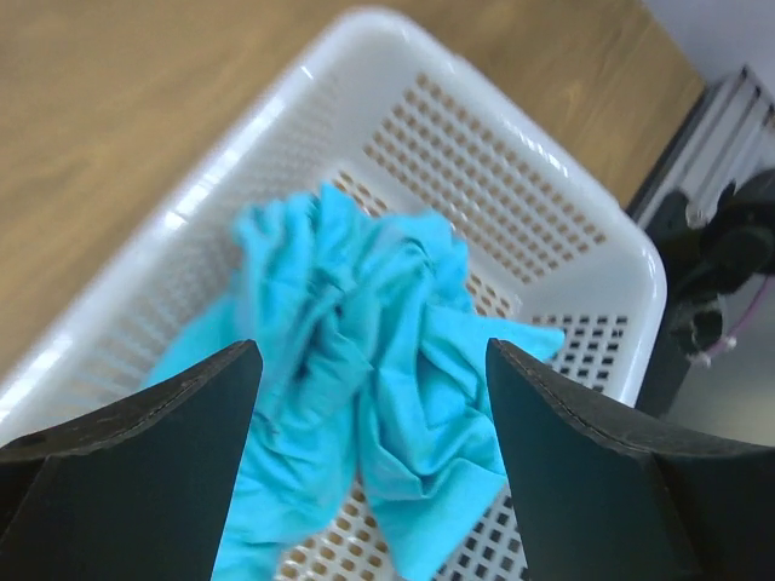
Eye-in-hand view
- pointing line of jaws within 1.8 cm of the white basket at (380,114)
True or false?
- False
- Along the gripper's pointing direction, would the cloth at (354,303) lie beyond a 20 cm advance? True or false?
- False
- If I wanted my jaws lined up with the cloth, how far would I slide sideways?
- 1.4 cm left
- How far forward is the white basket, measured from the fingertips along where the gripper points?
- 20.7 cm
